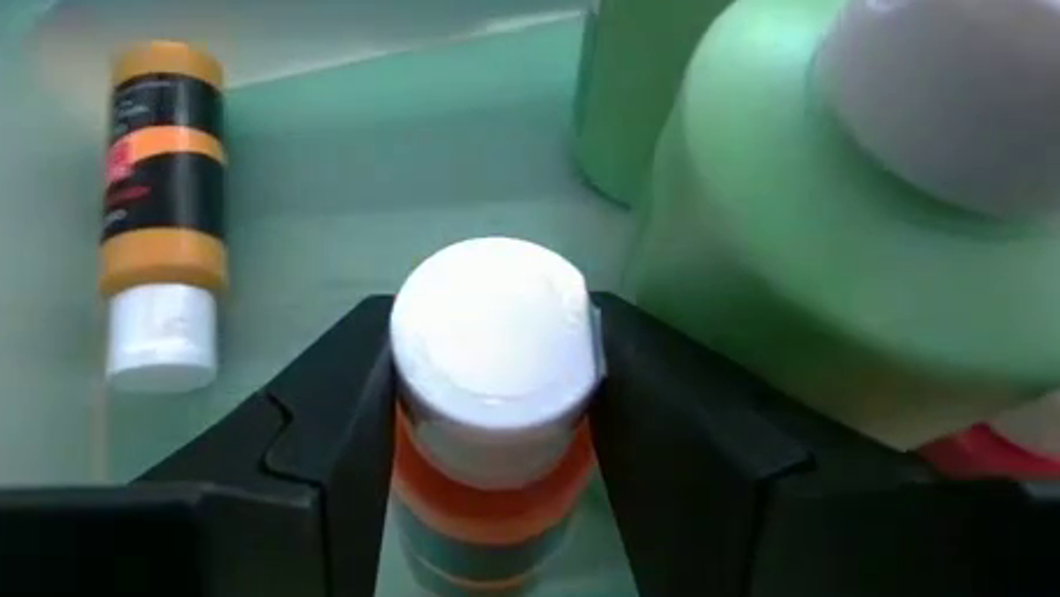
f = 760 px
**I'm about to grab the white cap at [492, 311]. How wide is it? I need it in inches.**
1.0 in, roughly.

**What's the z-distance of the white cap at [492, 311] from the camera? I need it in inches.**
I'd estimate 3.8 in.

